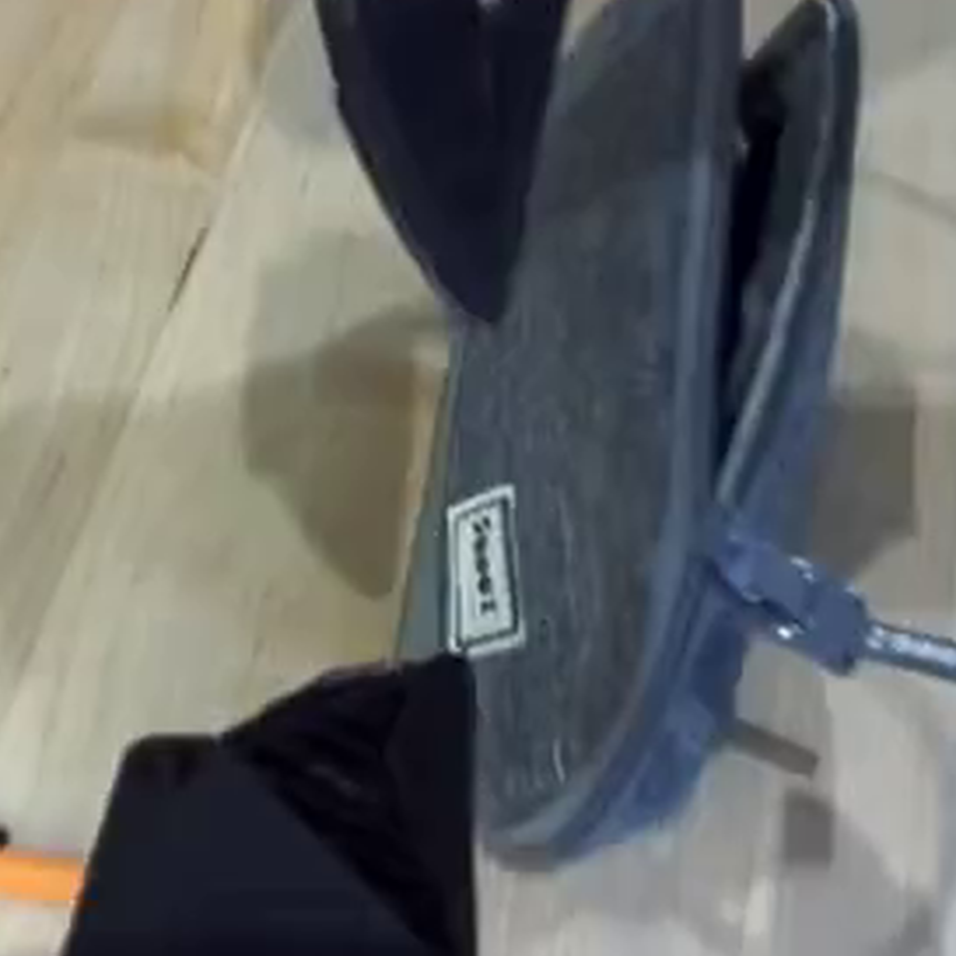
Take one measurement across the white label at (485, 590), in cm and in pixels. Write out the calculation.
True span ≈ 3.6 cm
Endpoints: (485, 492), (485, 653)
Span in the image = 653 - 492 = 161 px
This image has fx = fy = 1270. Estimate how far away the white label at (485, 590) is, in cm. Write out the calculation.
Distance from the camera = focal length · true span / span in the image = 1270 · 3.6 / 161 = 28.4 cm
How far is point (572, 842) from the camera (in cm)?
27.6
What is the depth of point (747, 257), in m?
0.274
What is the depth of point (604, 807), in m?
0.262
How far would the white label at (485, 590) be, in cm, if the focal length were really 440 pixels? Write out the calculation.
Distance from the camera = focal length · true span / span in the image = 440 · 3.6 / 161 = 9.8 cm
